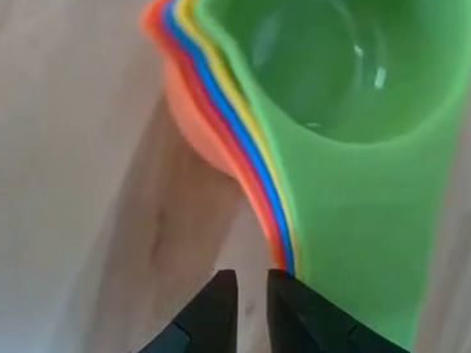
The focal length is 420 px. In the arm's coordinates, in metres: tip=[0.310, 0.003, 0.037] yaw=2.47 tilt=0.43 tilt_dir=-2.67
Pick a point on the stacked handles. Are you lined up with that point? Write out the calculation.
Stacked handles: at (281, 245)
Going straight down, the gripper lands at: (220, 273)
Gap right in the image ~ 0.004 m
Gap up in the image ~ 0.012 m
Image right, in the arm's axes = (cos(yaw), sin(yaw)) = (cos(2.47), sin(2.47)) = (-0.783, 0.622)
Image up, in the arm's axes = (-sin(yaw), cos(yaw)) = (-0.622, -0.783)
Move = gap right * image right + gap up * image up = 0.004 * (-0.783, 0.622) + 0.012 * (-0.622, -0.783) = (-0.011, -0.007) m
New position = tip + move = (0.310, 0.003) + (-0.011, -0.007) = (0.299, -0.004) m
Length of the move = sqrt((-0.011)**2 + (-0.007)**2) = 0.013 m
Lined up (within 0.02 m)? 0.013 < 0.02, so yes
